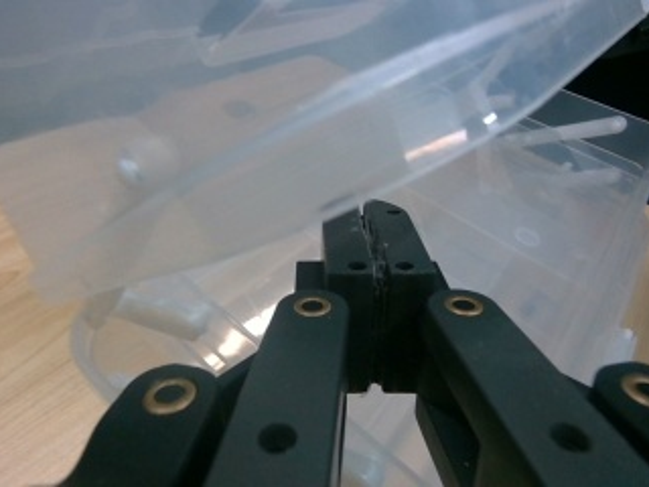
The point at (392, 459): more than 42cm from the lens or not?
no
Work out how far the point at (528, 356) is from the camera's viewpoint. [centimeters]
6.3cm
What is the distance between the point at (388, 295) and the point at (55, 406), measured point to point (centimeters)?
24.9cm
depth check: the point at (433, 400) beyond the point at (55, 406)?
no
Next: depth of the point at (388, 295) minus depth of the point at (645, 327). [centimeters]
-27.8cm
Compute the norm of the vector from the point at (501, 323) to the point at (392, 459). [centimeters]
21.0cm
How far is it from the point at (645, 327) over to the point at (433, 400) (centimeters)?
37.9cm
